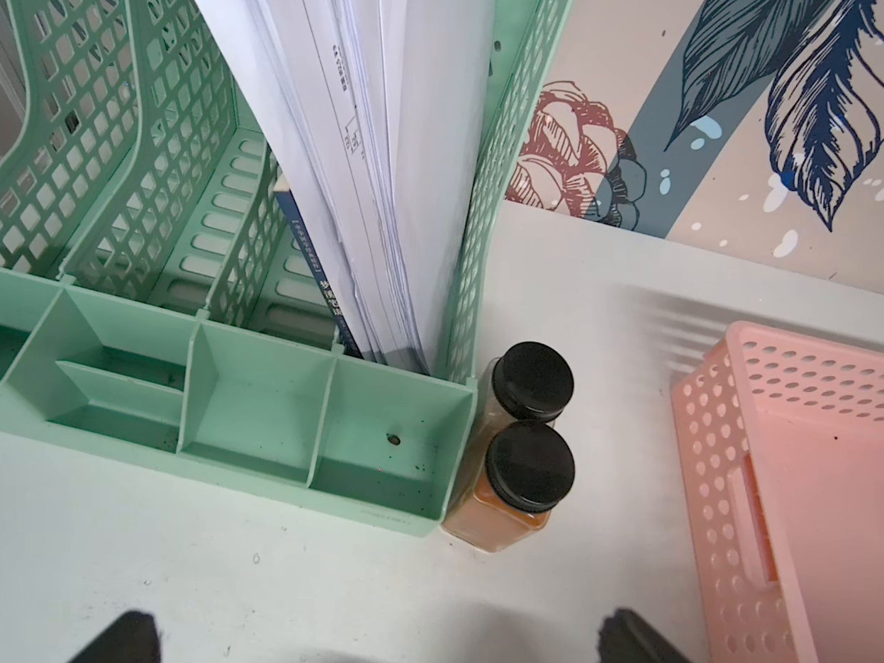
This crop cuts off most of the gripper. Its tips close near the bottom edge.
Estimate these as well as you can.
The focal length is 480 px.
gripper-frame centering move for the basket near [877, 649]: Right 0.332 meters, then down 0.218 meters.
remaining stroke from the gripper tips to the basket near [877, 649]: 0.139 meters.
